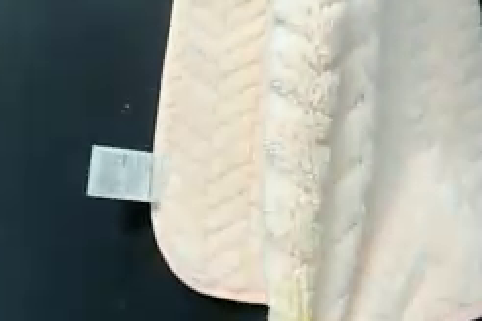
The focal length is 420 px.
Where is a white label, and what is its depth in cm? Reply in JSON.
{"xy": [118, 175], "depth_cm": 24.5}
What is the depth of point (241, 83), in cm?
24.7
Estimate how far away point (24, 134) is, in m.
0.259
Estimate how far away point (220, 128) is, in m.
0.246
